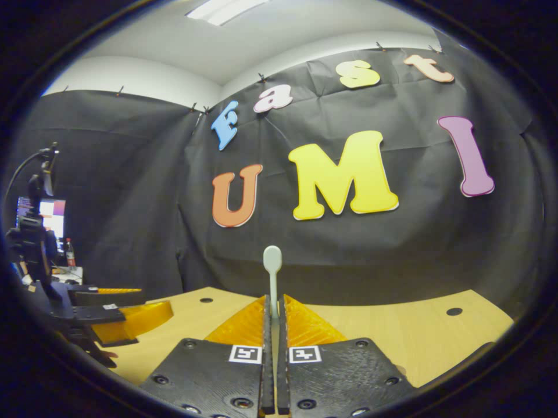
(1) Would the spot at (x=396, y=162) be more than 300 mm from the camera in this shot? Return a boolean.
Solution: true
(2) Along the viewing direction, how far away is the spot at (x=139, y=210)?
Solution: 926 mm
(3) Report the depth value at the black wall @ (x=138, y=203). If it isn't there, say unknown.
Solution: 928 mm
